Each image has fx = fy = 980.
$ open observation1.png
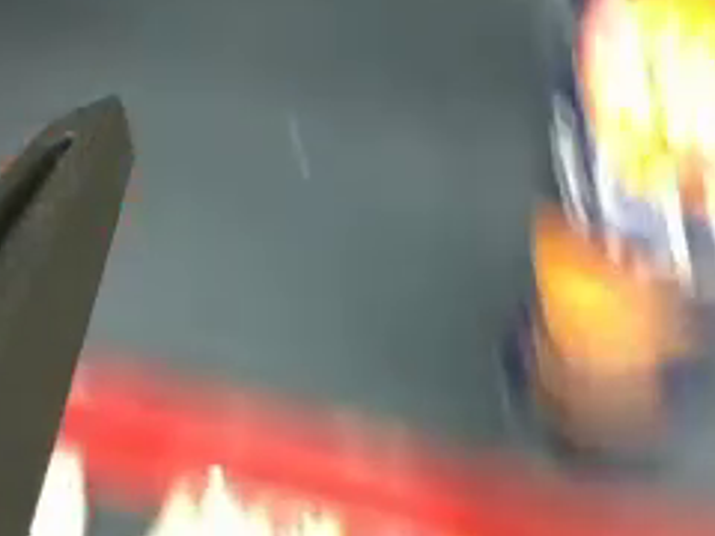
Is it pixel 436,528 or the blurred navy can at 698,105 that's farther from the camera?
pixel 436,528
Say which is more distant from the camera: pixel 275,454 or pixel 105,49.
pixel 105,49
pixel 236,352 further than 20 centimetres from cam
yes
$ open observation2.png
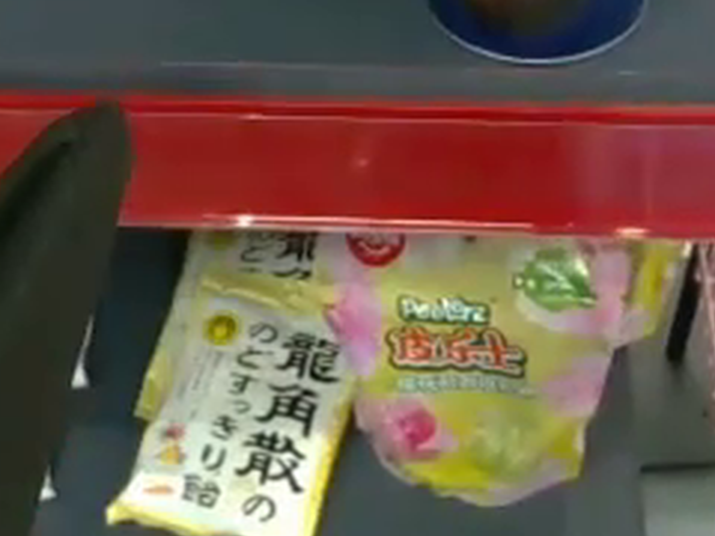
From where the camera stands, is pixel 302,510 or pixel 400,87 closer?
pixel 400,87
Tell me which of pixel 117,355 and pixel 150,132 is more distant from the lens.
pixel 117,355
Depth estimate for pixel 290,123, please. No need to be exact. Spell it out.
twenty-seven centimetres
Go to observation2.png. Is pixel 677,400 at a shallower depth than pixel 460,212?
no
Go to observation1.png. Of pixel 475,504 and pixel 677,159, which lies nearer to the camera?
pixel 677,159
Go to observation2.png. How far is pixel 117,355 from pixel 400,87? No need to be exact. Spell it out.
fifty centimetres
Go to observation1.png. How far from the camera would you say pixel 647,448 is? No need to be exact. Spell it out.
twenty-nine centimetres
